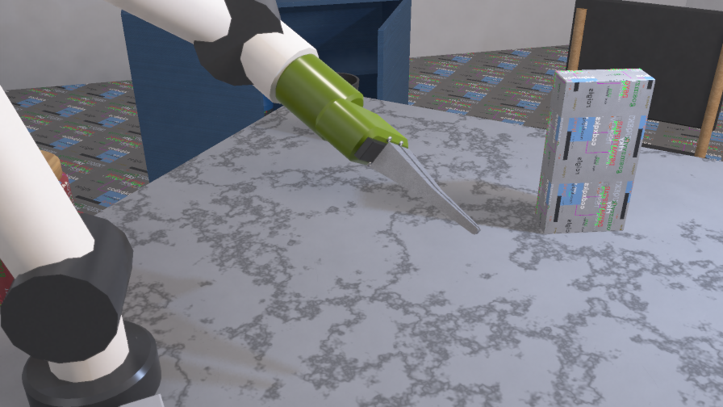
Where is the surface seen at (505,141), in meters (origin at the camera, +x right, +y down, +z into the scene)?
(0.207, -0.089, 0.988)

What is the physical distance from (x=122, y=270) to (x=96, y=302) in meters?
0.04

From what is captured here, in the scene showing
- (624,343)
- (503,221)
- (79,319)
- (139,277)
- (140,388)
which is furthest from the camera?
(503,221)

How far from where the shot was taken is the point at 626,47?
1886 mm

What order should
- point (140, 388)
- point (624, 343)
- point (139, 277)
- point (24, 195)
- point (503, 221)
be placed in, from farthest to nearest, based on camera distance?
point (503, 221) > point (139, 277) > point (624, 343) > point (140, 388) > point (24, 195)

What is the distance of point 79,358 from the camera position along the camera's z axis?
49.0cm

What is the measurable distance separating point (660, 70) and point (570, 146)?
52.33 inches

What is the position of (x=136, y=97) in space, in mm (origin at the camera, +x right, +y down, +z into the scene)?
(-609, -288, 1867)

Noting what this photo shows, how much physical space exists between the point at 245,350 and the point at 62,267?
0.19m

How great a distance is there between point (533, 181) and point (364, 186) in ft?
0.71

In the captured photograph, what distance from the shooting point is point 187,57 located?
175.6 centimetres

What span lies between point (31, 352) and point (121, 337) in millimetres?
67

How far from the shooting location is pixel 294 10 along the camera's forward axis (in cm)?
210.6

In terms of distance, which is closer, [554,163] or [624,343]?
[624,343]

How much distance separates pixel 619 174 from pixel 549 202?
78mm

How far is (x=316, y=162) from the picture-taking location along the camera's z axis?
3.046 ft

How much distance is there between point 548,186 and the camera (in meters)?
0.74

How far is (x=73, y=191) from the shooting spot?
271.4 centimetres

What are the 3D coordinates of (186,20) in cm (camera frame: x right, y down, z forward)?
(-13.8, -14.5, 54.6)

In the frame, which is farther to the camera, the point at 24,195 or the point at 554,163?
the point at 554,163

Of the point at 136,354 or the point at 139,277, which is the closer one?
the point at 136,354

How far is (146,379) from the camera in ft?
1.74

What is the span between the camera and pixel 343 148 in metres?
0.52
